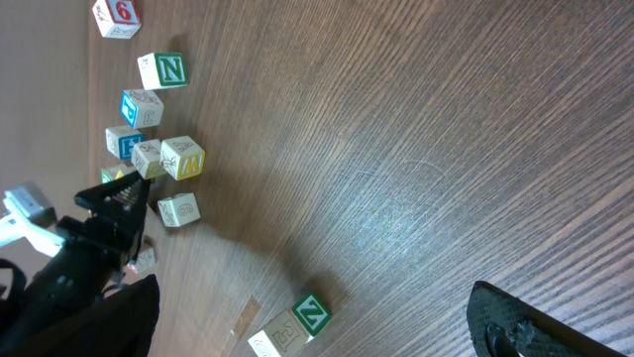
(1) Which side of the photo, bottom or top, should a crop start from so that the yellow-faced cube at [181, 152] disappears before the topmost cube at [117, 18]?
[a] top
[b] bottom
Solution: b
(2) Suppose the picture is shown in a mirror. Does the topmost cube at [117, 18] then appear on the right?
[a] yes
[b] no
Solution: a
(3) Taking image rows numbered from the bottom, is the row of the topmost cube at [117, 18] minus the row of the yellow-faced cube at [181, 152] positive or negative?
[a] positive
[b] negative
Solution: a
